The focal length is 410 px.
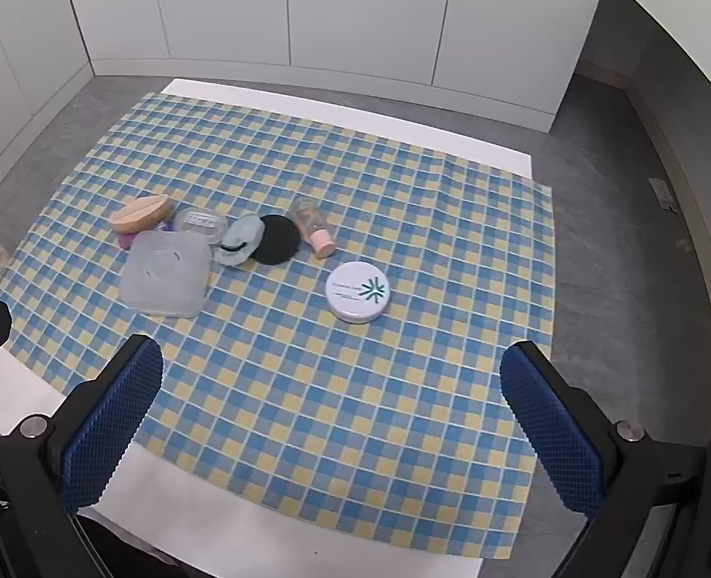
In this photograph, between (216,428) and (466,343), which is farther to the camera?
(466,343)

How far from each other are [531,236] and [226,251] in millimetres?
325

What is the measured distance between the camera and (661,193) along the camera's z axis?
44.76 inches

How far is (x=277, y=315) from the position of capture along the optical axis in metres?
0.361

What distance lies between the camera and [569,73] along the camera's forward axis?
1.012 m

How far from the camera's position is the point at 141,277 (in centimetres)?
33.9

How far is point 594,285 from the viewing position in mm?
941

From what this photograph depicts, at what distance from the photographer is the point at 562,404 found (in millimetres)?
81

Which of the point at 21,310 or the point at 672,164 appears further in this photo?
the point at 672,164

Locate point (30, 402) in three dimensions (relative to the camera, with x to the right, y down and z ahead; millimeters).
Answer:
(-303, 125, 287)

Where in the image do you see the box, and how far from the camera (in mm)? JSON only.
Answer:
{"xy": [163, 282], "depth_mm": 338}

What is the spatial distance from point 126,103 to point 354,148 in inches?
46.78

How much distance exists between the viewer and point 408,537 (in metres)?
0.275

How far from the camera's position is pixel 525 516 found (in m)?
0.675

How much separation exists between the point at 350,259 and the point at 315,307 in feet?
0.204

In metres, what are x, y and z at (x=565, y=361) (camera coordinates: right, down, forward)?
(0.480, 0.180, 0.840)

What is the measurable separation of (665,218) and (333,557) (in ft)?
4.618

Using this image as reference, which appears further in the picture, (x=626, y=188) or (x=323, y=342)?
(x=626, y=188)
